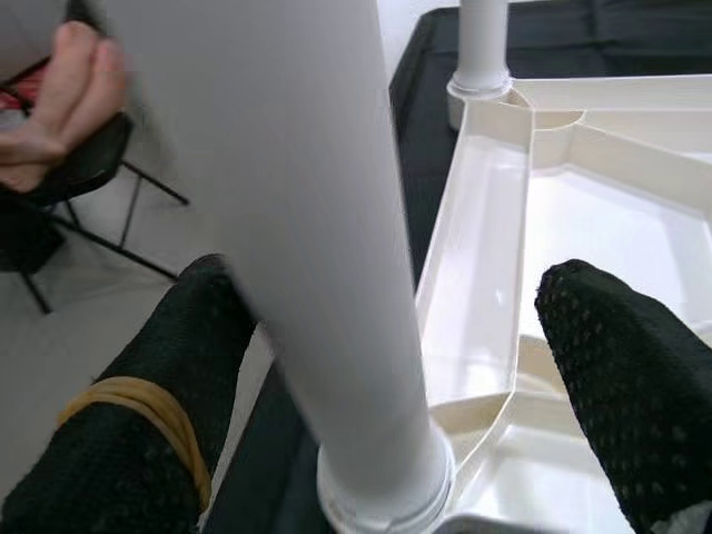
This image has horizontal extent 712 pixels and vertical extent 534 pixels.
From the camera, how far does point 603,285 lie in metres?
0.08

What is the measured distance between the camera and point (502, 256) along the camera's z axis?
0.924 ft

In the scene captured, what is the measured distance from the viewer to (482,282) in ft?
0.88

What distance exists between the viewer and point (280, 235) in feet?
0.24

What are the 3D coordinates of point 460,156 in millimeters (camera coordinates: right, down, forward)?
(82, -78, 353)

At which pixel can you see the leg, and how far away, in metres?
(322, 289), 0.081 metres

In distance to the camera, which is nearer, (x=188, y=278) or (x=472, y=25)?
(x=188, y=278)

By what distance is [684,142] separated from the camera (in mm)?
333

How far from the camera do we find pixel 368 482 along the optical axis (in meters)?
0.14

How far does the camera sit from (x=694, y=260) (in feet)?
0.90

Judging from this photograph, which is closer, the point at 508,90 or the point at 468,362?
the point at 468,362

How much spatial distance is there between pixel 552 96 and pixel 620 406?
366mm

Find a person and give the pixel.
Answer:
(56,99)

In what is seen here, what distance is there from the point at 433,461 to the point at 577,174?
280 mm

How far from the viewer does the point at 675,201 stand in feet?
1.01

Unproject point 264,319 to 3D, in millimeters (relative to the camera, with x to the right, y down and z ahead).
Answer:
(-17, 12, 85)

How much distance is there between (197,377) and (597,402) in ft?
0.21

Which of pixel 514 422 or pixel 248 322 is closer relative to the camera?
pixel 248 322
